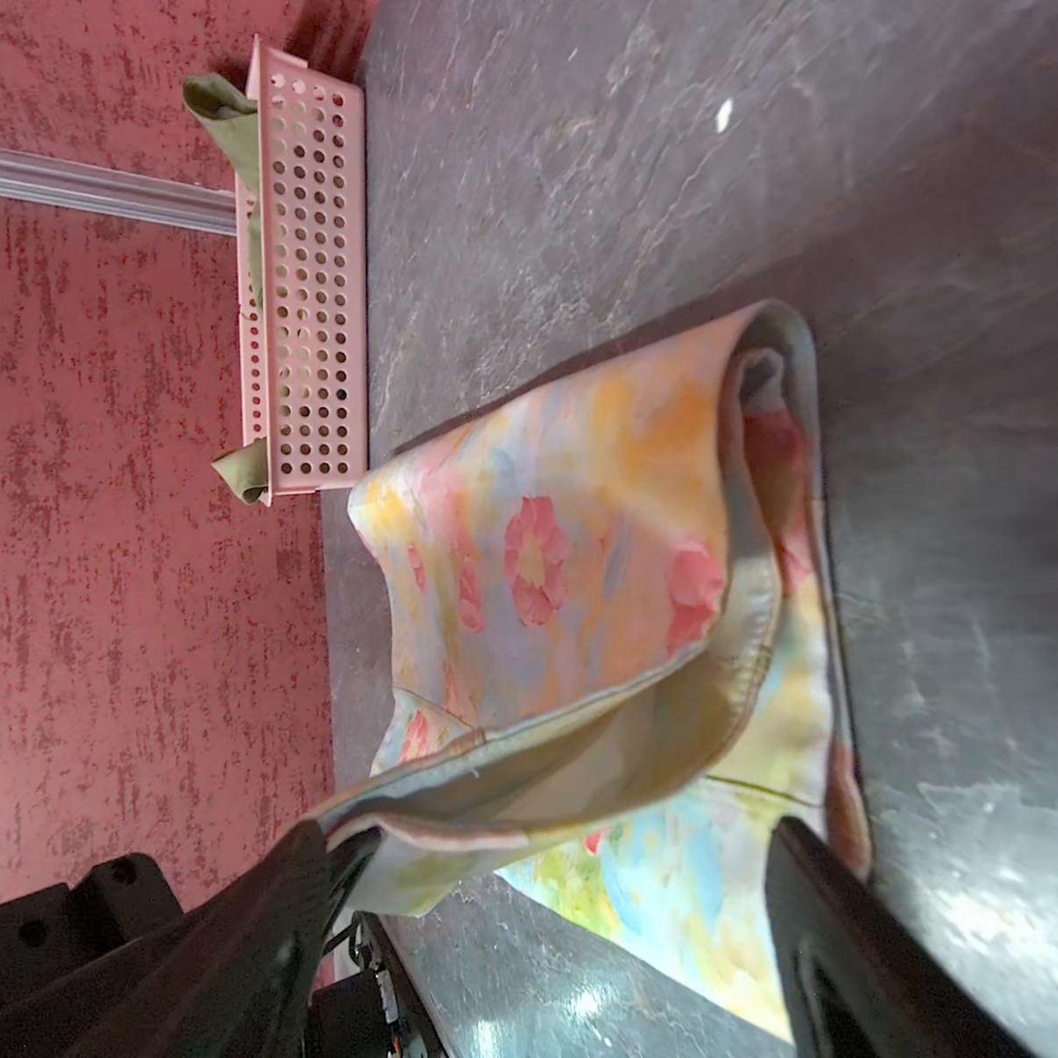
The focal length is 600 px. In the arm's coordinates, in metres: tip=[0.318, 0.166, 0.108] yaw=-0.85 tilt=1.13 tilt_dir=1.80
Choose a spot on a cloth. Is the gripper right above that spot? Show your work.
Cloth: at (598, 538)
Going straight down, the gripper lands at: (887, 737)
Offset right in the picture ≈ -0.086 m
Offset up in the picture ≈ 0.040 m
Picture right, in the arm's axes = (cos(yaw), sin(yaw)) = (cos(-0.85), sin(-0.85)) = (0.660, -0.751)
Picture up, in the arm's axes = (-sin(yaw), cos(yaw)) = (0.751, 0.660)
Move = offset right · picture right + offset up · picture up = -0.086 · (0.660, -0.751) + 0.040 · (0.751, 0.660) = (-0.027, 0.091) m
New position = tip + move = (0.318, 0.166) + (-0.027, 0.091) = (0.291, 0.257) m
Length of the move = √((-0.027)² + 0.091²) = 0.095 m
Lined up (within 0.02 m)? 0.095 ≥ 0.02, so no
